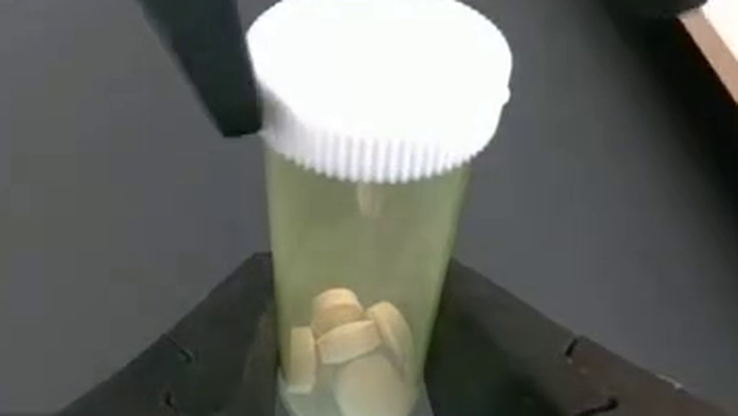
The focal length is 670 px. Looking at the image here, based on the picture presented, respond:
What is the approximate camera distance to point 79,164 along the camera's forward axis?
0.877 ft

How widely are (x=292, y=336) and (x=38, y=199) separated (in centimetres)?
21.7

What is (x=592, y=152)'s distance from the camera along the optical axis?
0.28 meters

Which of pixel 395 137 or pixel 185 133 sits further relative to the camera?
pixel 185 133

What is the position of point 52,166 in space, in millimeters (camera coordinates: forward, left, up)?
(267, 133, 17)

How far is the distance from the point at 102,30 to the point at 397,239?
0.888ft

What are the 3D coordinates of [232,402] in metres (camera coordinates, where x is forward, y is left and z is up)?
(0.061, 0.013, -0.018)

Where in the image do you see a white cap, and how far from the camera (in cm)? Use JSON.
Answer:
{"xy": [379, 77], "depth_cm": 6.8}

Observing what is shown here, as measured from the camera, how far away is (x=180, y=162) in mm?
269

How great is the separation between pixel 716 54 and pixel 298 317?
22.8 centimetres

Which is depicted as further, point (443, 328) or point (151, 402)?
point (443, 328)

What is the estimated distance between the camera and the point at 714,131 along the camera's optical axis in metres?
0.28

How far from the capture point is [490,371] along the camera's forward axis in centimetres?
7.7

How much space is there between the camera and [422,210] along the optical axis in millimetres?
72

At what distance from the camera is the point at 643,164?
0.900 feet

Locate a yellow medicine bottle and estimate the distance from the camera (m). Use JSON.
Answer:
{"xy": [360, 263], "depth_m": 0.075}

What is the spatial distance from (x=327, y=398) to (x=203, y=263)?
17.2 cm

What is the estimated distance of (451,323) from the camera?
8.7cm

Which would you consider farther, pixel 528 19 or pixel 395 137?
pixel 528 19
